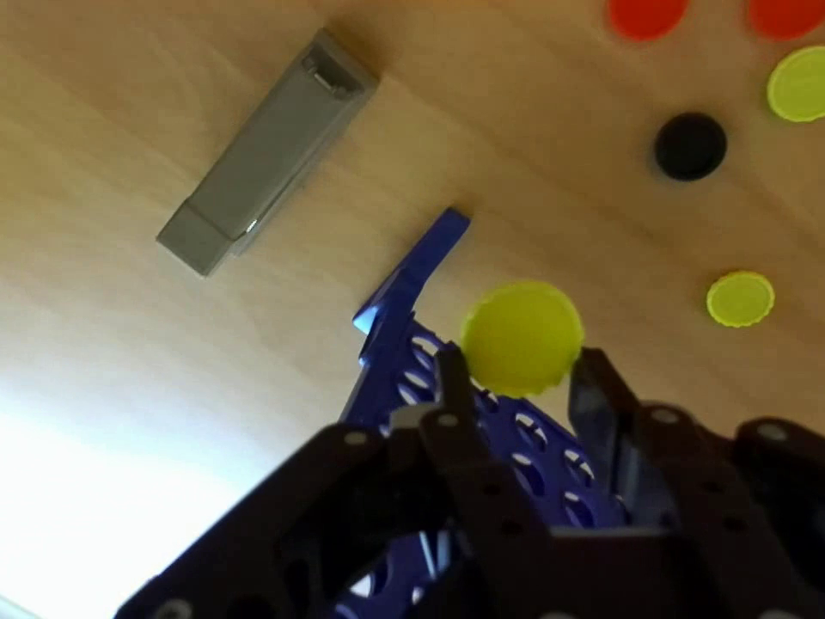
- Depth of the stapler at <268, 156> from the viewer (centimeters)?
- 31.8 cm
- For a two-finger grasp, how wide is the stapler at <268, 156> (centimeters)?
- 3.8 cm
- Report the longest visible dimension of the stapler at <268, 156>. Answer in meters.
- 0.138 m
